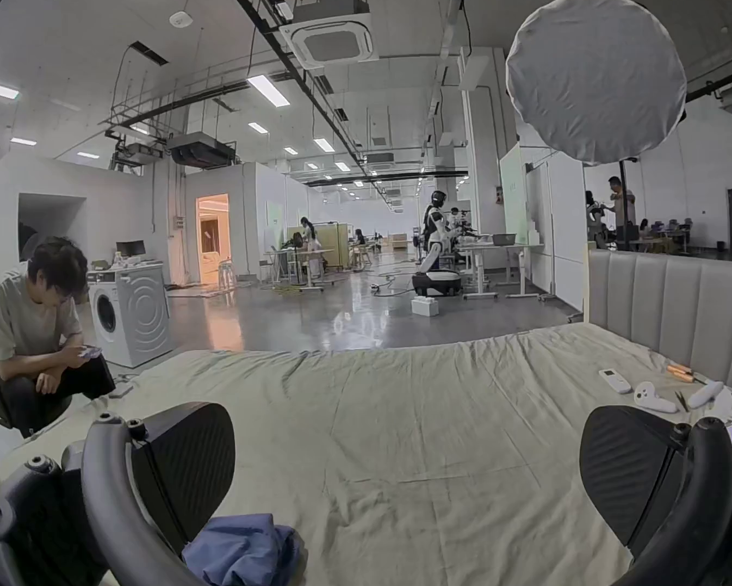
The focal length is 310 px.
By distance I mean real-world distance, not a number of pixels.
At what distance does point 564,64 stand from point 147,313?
11.009 ft

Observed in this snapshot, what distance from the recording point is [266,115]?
6751mm

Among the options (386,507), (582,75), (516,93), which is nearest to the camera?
(386,507)

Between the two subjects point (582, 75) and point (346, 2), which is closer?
point (582, 75)

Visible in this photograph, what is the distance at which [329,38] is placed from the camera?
2.687m

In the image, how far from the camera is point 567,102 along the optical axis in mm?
981

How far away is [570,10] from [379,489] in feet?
5.362

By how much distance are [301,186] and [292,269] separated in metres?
2.333

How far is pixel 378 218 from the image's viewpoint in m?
7.373

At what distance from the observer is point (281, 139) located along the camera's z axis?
735.7 centimetres

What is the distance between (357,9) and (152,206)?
6577 millimetres

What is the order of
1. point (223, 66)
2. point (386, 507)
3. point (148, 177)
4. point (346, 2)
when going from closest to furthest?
point (386, 507)
point (346, 2)
point (223, 66)
point (148, 177)

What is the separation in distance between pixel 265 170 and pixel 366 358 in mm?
7074

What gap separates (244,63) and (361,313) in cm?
560.4

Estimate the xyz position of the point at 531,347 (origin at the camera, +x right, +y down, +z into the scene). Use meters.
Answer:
(0.638, 0.229, 1.087)

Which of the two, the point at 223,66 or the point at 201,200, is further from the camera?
the point at 201,200

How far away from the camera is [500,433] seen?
25.12 inches

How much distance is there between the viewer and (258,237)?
6861 millimetres

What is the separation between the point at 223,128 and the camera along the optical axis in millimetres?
6575

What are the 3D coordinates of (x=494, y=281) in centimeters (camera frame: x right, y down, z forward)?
(219.3, -16.7, 501.4)

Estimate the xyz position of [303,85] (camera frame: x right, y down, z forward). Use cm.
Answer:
(-114.8, -337.0, 431.7)

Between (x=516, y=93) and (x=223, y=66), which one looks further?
(x=223, y=66)

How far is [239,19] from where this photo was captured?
12.445 ft
